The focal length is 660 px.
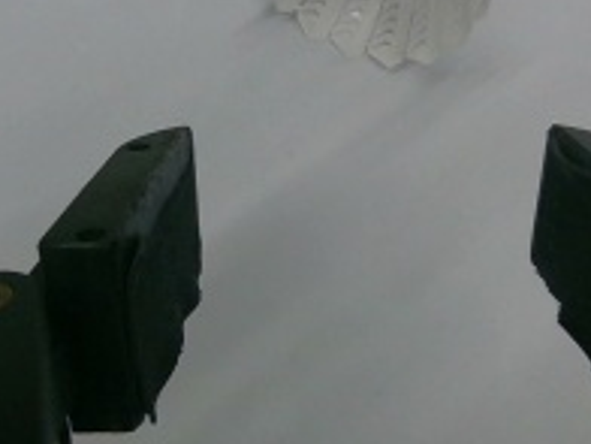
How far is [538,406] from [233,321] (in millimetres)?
85

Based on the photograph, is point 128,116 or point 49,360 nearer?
point 49,360

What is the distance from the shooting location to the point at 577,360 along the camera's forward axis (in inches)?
7.02

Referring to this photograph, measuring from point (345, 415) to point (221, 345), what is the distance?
0.121 ft

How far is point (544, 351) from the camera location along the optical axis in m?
0.178

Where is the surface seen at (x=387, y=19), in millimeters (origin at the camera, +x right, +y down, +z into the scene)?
(29, -63, 199)

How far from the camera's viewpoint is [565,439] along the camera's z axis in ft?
0.567

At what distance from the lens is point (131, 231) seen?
8.0 centimetres

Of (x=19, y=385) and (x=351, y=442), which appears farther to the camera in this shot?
(x=351, y=442)

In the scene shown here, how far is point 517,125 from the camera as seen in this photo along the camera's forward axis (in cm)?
19.5

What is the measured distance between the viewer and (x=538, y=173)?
191 millimetres

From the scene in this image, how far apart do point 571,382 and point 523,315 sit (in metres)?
0.022

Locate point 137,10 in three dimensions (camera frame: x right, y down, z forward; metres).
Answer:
(-0.047, -0.063, 0.195)

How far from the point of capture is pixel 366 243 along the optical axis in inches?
7.18

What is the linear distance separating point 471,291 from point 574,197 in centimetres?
9.3

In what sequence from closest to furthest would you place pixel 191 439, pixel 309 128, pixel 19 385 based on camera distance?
pixel 19 385, pixel 191 439, pixel 309 128

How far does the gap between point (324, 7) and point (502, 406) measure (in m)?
0.127

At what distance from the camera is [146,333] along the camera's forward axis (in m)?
0.082

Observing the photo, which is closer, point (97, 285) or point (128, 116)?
point (97, 285)

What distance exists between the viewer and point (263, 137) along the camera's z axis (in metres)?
0.188

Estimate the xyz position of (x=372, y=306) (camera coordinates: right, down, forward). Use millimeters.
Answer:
(21, 23, 178)

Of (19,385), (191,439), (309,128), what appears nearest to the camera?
(19,385)

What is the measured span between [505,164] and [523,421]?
0.238ft
